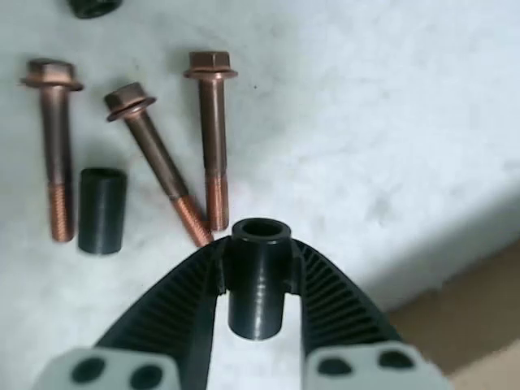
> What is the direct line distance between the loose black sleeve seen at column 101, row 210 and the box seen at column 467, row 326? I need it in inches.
6.0
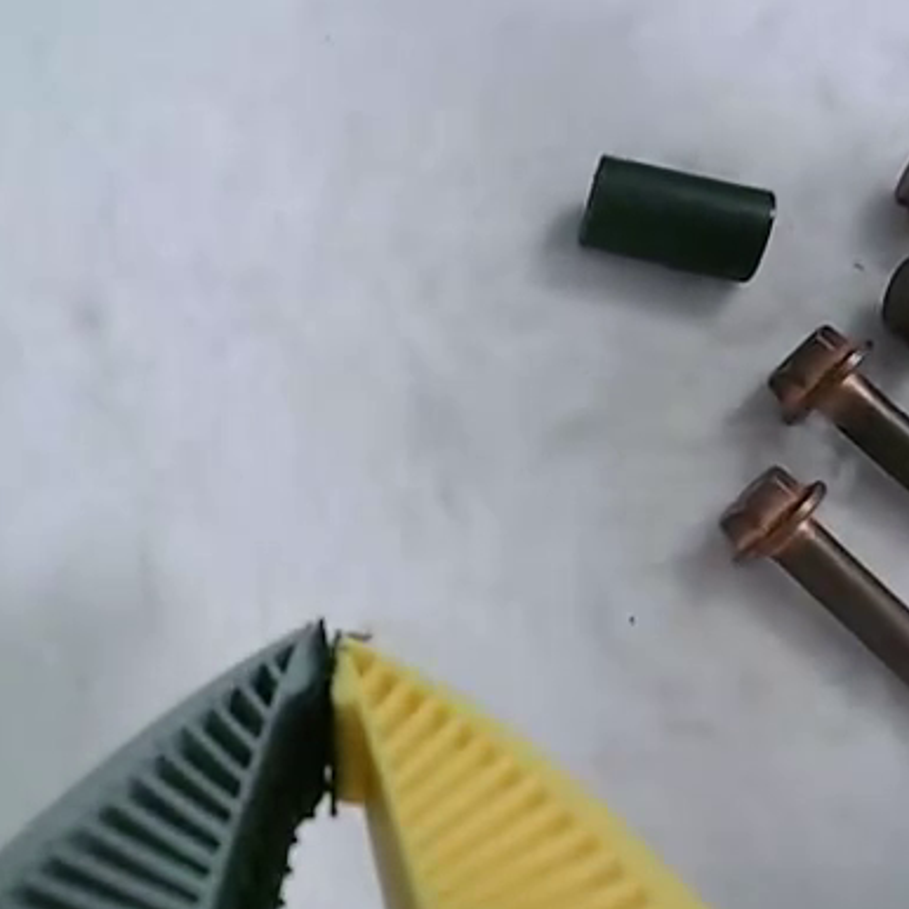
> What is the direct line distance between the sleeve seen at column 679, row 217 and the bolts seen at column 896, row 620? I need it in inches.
3.0
